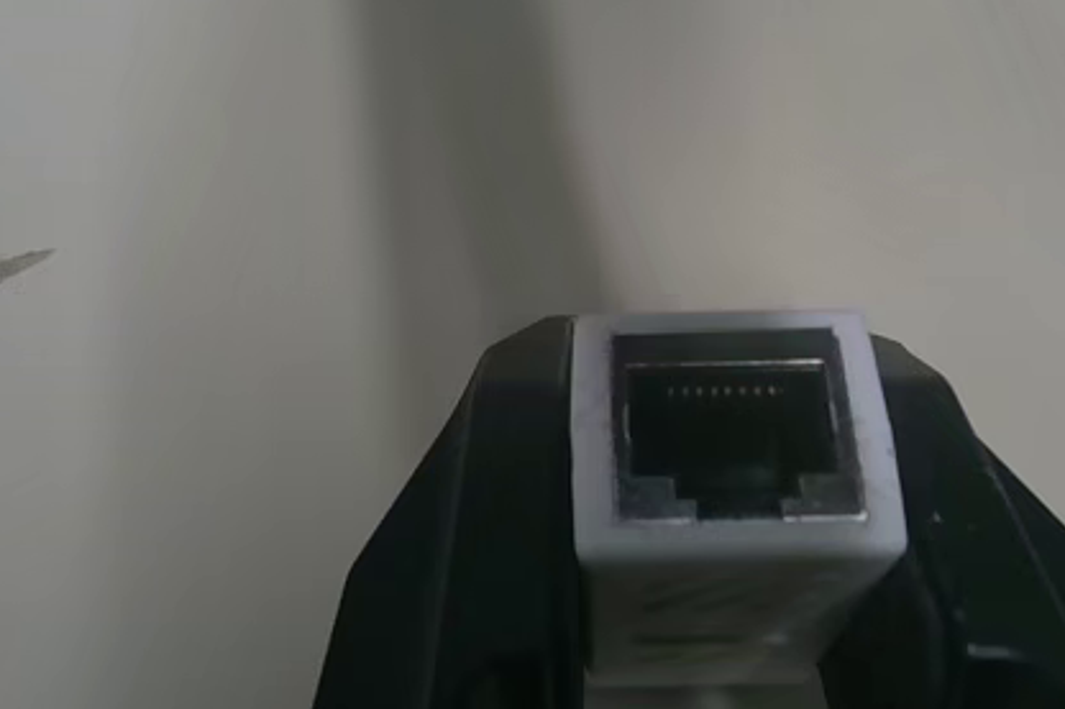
Query: Point to the white coupler, then give the depth in millimeters.
Result: 738,459, 68 millimetres
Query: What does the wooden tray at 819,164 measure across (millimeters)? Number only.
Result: not in view
